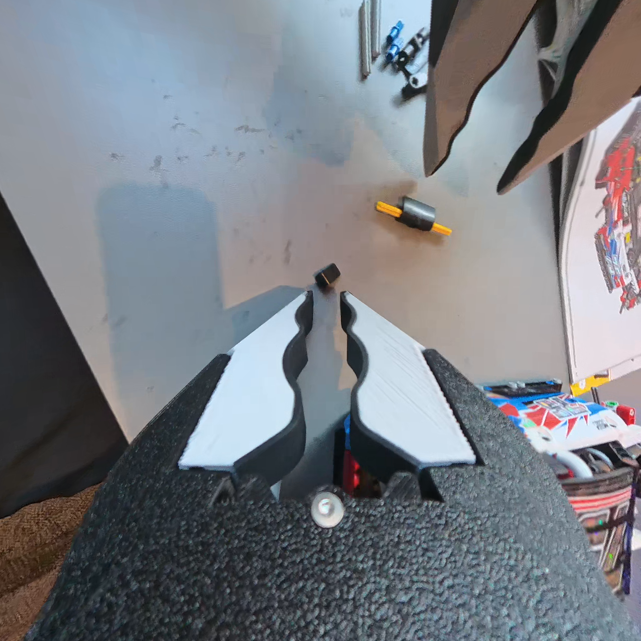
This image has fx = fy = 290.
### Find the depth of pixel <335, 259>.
6.6 inches.

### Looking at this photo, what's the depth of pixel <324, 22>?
6.4 inches.

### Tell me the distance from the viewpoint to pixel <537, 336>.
8.7 inches.

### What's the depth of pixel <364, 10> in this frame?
6.6 inches.

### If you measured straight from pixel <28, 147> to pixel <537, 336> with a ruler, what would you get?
12.6 inches.

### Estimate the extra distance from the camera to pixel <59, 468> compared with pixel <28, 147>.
3.5 inches.

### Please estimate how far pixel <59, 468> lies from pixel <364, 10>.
14.2 inches.

